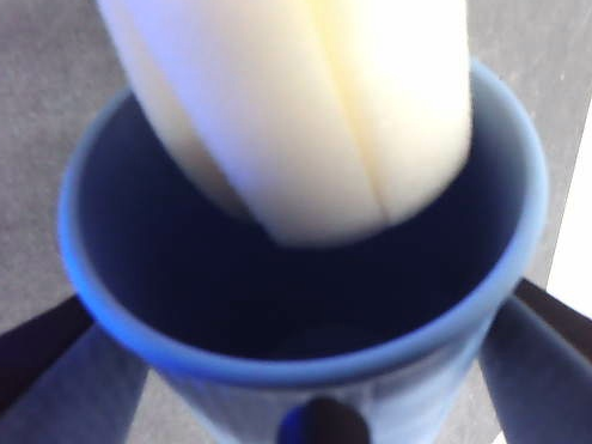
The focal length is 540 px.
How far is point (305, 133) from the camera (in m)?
0.08
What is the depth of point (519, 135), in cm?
8.5
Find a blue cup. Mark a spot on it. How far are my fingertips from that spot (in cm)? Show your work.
Where the fingertips would meet: pixel (315, 259), depth ~ 13.4 cm
Blue cup: pixel (260, 330), depth ~ 15.7 cm
Ahead = object depth - fingertip depth = 15.7 - 13.4 = 2.3 cm
Right of the fingertips ~ -1.6 cm
Down from the fingertips ~ 2.5 cm
Total distance = sqrt(ahead**2 + right**2 + down**2) = sqrt(2.3**2 + (-1.6)**2 + 2.5**2) = 3.8 cm
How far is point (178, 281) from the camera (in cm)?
11.8
